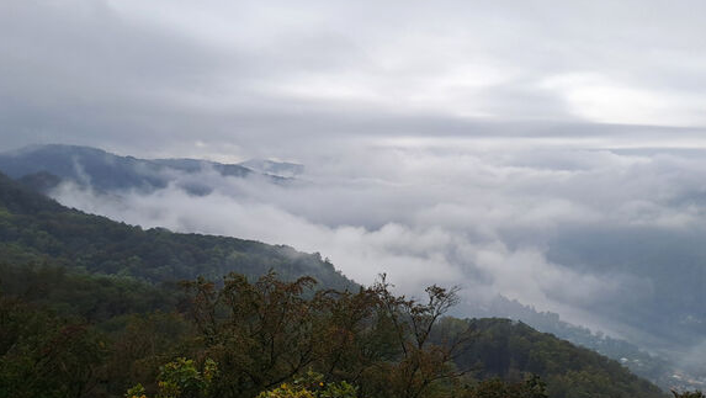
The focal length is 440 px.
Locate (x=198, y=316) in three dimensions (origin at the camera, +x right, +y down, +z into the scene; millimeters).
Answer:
(-5290, 4078, 15231)

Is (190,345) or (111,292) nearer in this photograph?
(190,345)

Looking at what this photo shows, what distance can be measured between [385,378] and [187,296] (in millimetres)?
7746

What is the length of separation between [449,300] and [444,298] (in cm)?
26

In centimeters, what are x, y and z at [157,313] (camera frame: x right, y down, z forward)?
(-2194, 1302, 4981)

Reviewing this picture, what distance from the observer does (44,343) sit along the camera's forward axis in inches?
698

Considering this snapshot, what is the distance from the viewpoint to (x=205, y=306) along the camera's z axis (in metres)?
14.4

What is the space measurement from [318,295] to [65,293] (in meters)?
65.5

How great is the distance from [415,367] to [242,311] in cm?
645

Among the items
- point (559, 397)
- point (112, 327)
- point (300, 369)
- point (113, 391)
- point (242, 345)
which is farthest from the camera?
point (559, 397)

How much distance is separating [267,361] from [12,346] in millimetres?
13021

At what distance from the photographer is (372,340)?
18067mm

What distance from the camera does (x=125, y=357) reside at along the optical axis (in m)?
22.9

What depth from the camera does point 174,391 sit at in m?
7.03

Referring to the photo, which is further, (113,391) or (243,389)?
(113,391)

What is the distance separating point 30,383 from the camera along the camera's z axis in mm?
16190

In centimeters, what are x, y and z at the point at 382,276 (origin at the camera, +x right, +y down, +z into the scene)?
(107, 283, 1570)

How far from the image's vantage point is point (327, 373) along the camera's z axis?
14.8 m

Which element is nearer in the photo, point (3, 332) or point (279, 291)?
point (279, 291)

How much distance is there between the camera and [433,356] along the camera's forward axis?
15678 mm

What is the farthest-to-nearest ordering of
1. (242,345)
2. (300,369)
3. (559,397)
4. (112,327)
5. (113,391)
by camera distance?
(559,397), (112,327), (113,391), (300,369), (242,345)

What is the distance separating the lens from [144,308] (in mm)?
74089

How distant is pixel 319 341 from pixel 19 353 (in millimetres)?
13643
